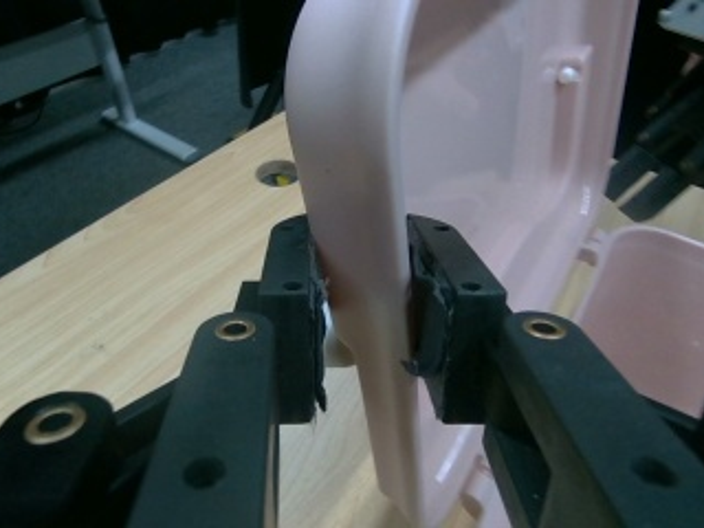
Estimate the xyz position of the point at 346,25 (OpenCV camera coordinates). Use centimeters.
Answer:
(-0.1, -3.9, 7.8)

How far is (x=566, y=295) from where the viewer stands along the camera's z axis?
0.403m

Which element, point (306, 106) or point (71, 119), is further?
point (71, 119)

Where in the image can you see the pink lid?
[432, 199]

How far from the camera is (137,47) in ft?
6.551

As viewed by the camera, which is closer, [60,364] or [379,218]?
[379,218]

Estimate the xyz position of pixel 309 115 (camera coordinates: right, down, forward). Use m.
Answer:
(-0.008, -0.027, 0.085)

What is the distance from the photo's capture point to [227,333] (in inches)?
2.94

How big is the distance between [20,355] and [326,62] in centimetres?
36.1

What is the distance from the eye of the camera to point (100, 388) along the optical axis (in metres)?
0.319

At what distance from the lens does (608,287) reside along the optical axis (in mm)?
265

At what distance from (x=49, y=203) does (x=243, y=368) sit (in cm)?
174.1

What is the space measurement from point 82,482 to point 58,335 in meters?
0.356

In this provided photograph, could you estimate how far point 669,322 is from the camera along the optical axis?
27.2 centimetres

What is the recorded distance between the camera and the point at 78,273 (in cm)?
39.1

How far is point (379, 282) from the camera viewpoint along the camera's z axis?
0.097 meters

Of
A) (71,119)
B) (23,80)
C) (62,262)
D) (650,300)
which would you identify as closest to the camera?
(650,300)

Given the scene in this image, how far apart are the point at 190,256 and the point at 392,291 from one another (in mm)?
351
